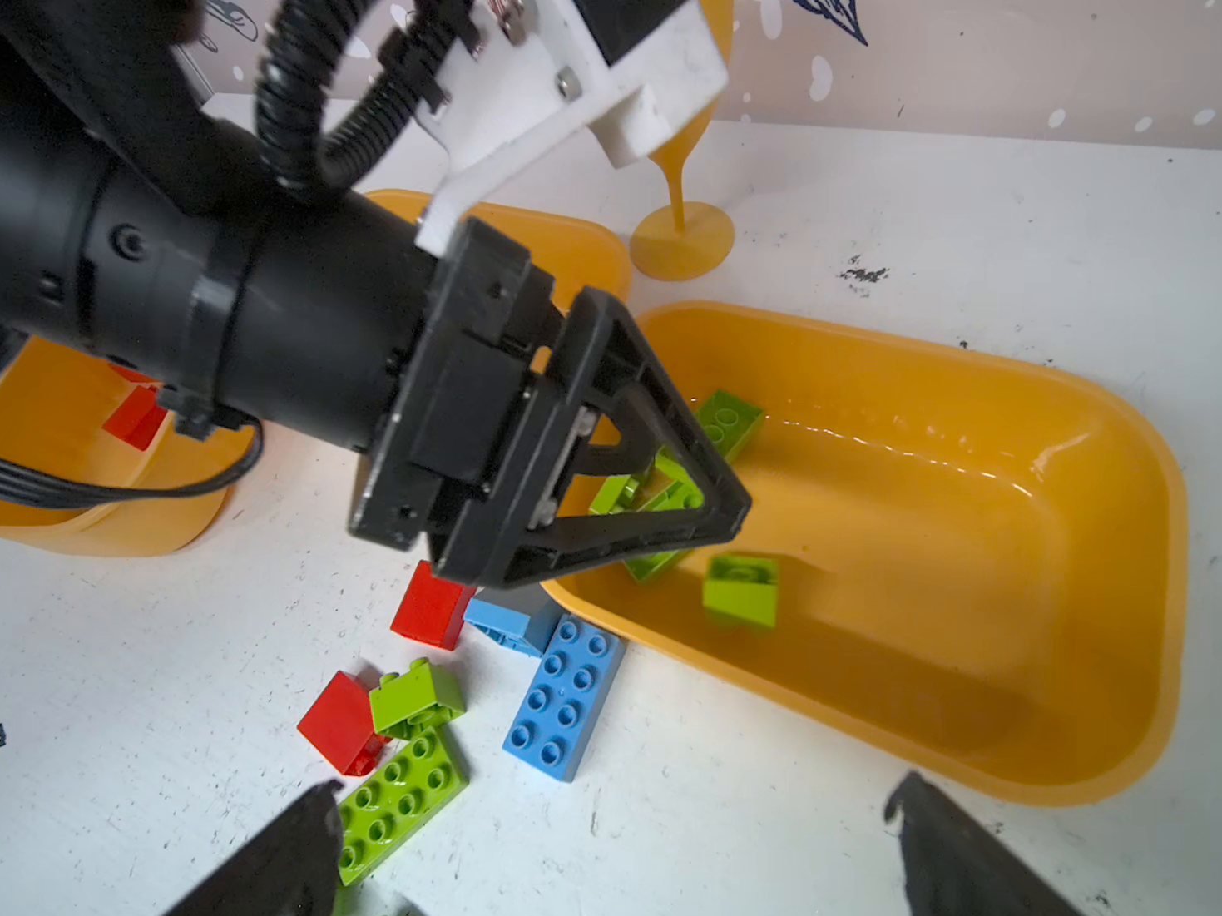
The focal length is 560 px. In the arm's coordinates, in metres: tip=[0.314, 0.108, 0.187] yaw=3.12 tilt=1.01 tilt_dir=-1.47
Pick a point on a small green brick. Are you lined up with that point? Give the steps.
Small green brick: at (394, 802)
Spot straight below the gripper: (696, 829)
Offset right in the image ~ -0.140 m
Offset up in the image ~ 0.011 m
Image right, in the arm's axes = (cos(yaw), sin(yaw)) = (cos(3.12), sin(3.12)) = (-1.000, 0.022)
Image up, in the arm's axes = (-sin(yaw), cos(yaw)) = (-0.022, -1.000)
Move = offset right * image right + offset up * image up = -0.140 * (-1.000, 0.022) + 0.011 * (-0.022, -1.000) = (0.140, -0.014) m
New position = tip + move = (0.314, 0.108) + (0.140, -0.014) = (0.454, 0.094) m
Length of the move = sqrt(0.140**2 + (-0.014)**2) = 0.141 m
Lined up (within 0.02 m)? 0.141 >= 0.02, so no
